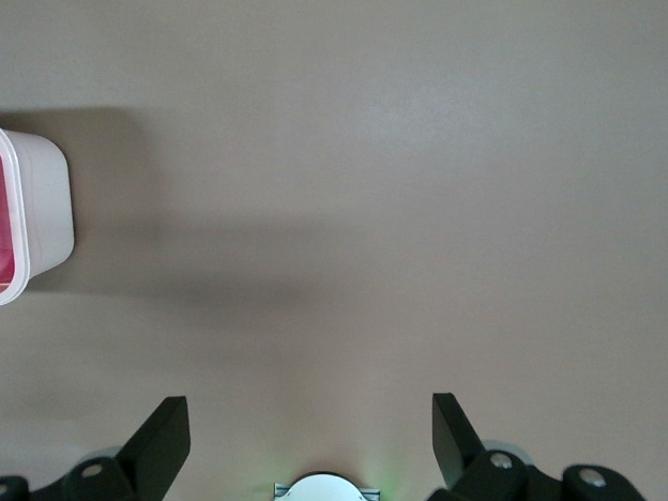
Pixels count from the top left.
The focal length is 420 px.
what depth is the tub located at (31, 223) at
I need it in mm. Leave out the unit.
521
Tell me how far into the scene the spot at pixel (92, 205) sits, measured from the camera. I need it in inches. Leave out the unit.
24.9
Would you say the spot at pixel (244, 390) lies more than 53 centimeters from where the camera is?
Yes.
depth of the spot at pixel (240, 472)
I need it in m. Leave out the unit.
0.727
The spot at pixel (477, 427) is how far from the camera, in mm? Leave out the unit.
687
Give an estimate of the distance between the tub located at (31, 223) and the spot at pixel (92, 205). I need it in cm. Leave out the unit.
11.9
